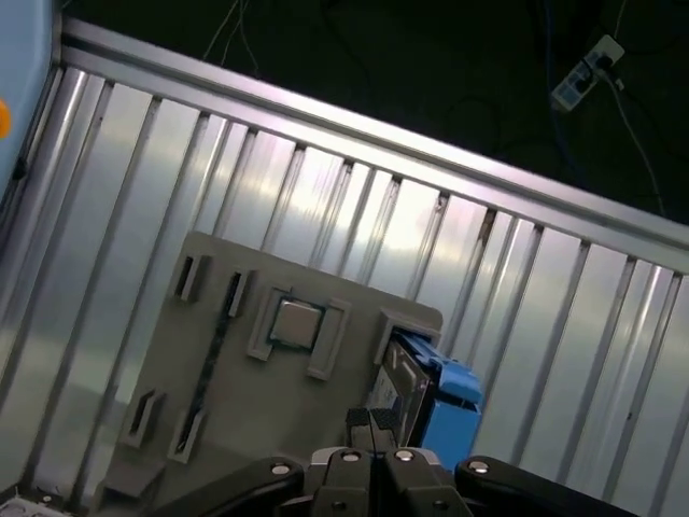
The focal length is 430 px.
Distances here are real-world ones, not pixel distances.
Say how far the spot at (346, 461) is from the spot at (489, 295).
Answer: About 25.7 centimetres, straight-line.
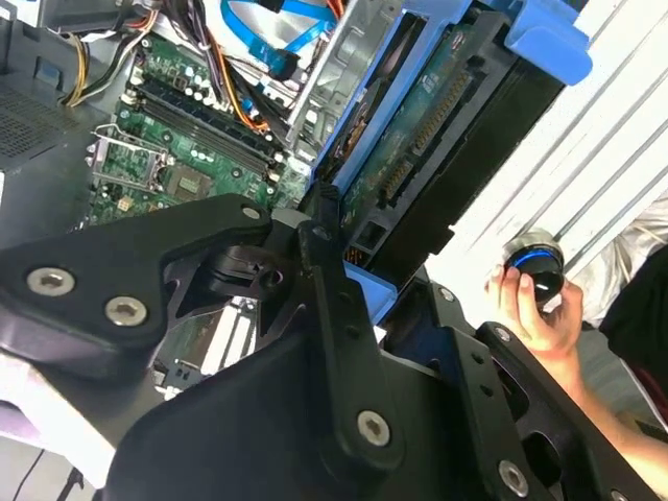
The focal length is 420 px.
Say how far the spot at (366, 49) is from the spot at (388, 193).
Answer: About 30.2 centimetres, straight-line.
